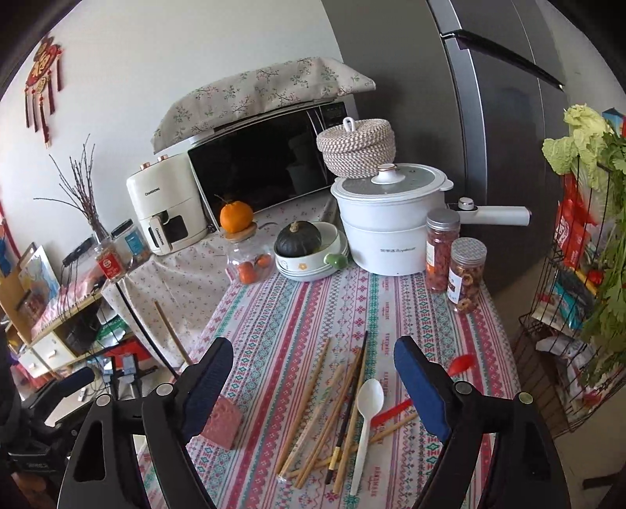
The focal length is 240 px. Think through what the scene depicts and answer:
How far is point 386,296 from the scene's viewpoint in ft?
1.420

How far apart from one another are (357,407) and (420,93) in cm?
71.0

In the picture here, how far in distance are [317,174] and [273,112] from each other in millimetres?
218

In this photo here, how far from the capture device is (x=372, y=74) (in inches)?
22.78

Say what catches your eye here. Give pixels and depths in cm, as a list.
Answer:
- basket (357,153): 41.1 cm
- white spoon (366,415): 26.5 cm

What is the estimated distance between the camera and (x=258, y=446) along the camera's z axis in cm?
26.3

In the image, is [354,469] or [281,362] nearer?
[354,469]

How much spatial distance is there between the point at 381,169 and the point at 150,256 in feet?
2.425

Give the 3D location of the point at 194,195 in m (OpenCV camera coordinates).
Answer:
(-0.369, -0.247, 0.648)

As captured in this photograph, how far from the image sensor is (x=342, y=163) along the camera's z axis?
442 millimetres

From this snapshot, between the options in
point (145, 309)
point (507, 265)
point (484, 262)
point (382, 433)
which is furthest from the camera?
point (145, 309)

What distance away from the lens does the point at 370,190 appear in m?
0.404

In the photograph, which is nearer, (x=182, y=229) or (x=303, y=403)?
(x=303, y=403)

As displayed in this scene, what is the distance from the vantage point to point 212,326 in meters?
0.484

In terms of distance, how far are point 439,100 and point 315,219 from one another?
1.663 ft

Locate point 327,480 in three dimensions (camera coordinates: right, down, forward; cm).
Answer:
(1.5, 24.1, 20.8)

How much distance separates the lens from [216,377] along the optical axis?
9.1cm

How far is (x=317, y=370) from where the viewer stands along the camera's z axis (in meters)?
0.347
